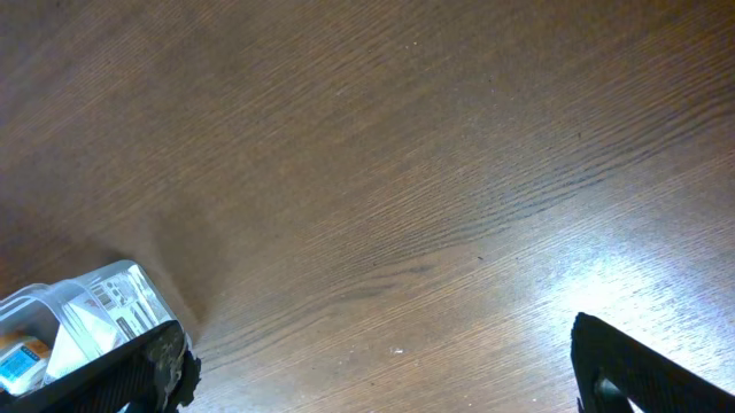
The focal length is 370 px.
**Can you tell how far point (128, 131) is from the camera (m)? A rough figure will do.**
0.33 m

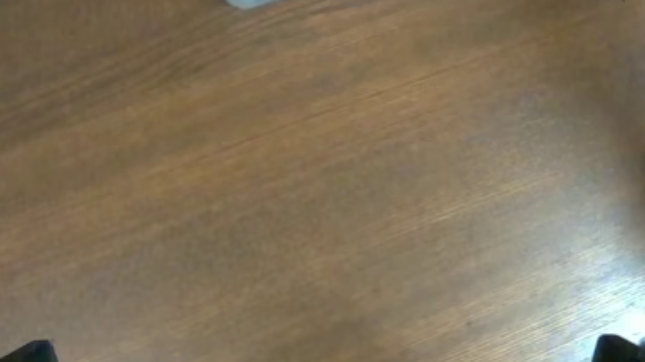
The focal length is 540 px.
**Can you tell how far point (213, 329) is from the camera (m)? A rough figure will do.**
0.39 m

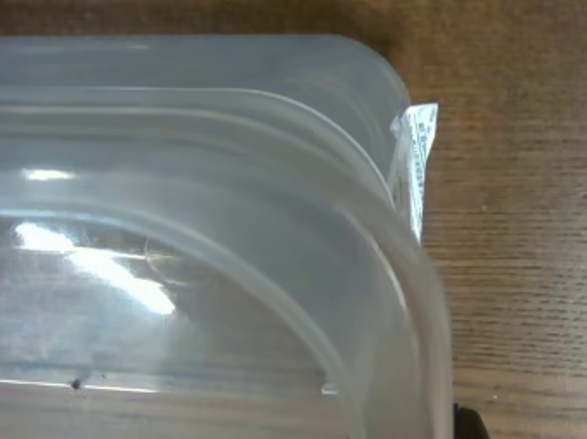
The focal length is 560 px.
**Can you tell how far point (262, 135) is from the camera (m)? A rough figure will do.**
0.14 m

